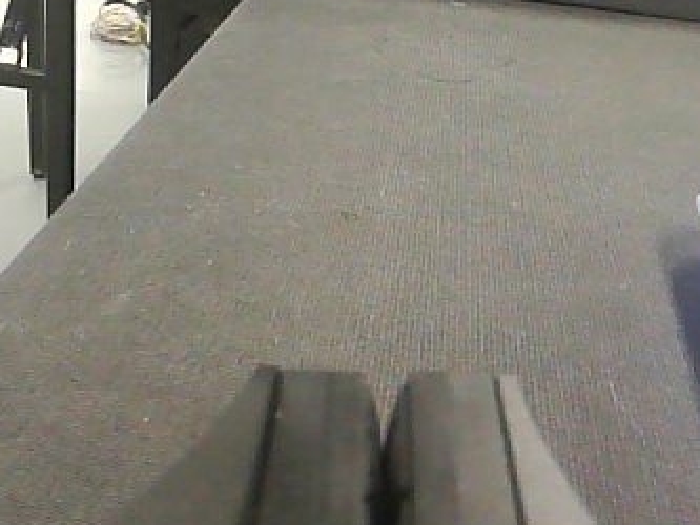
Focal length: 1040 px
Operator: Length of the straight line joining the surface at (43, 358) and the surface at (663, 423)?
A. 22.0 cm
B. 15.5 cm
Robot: A
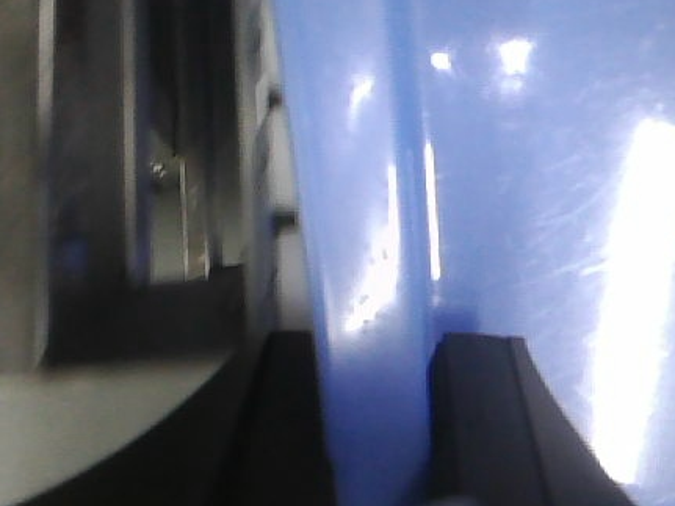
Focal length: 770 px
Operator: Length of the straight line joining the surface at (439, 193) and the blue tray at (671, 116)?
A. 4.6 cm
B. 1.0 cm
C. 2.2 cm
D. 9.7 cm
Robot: A
